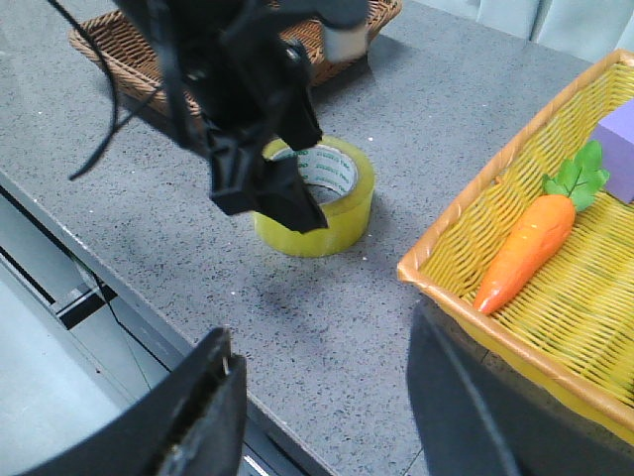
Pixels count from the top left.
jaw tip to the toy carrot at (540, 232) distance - 13 in
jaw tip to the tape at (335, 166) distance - 14 in
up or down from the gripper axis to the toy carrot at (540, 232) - down
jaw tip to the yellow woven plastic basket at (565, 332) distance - 12 in
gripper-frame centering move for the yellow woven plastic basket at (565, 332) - right: 7 in, down: 5 in
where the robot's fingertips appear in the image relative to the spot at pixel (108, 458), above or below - above
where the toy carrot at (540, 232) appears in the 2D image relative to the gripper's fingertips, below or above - above
